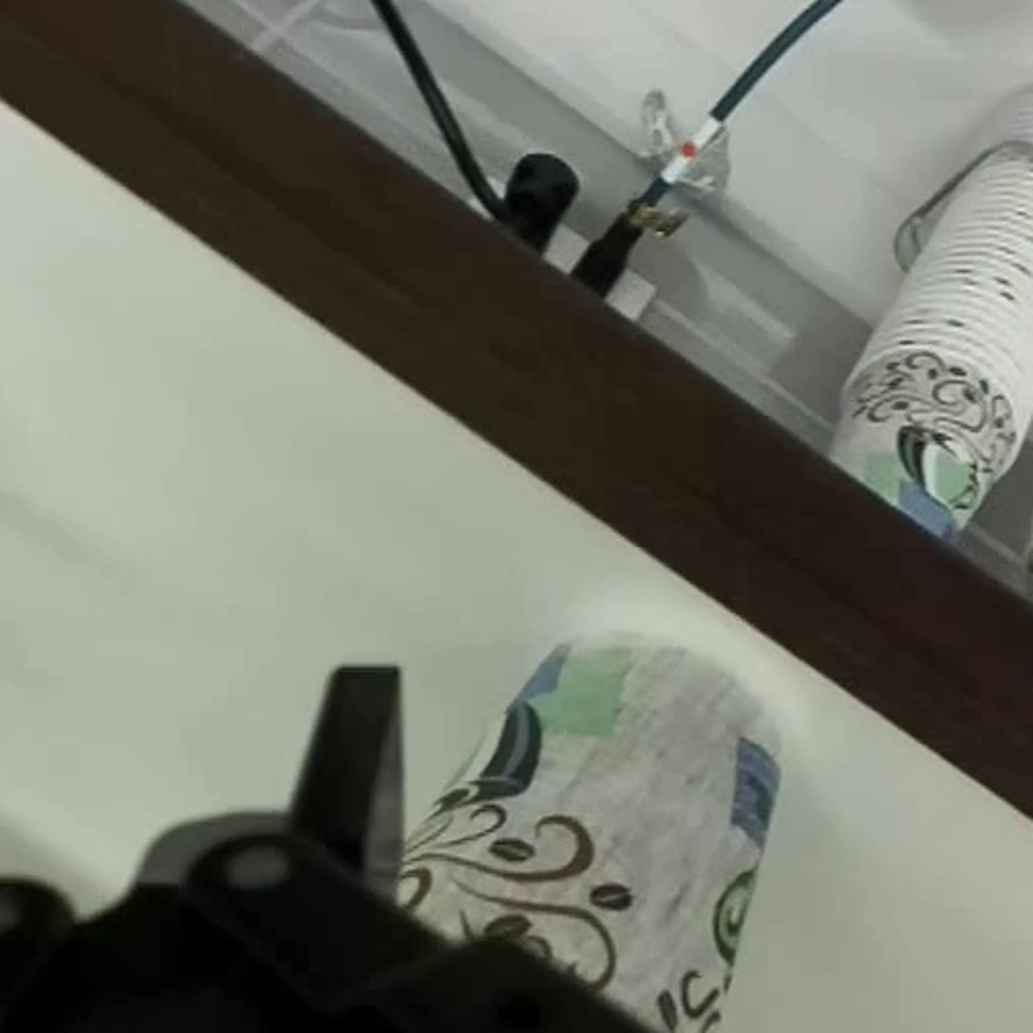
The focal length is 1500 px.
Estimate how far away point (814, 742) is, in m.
0.335
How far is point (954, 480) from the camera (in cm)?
67.8
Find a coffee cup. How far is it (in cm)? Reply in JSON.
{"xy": [609, 800], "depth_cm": 29.1}
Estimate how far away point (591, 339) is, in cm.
34.1
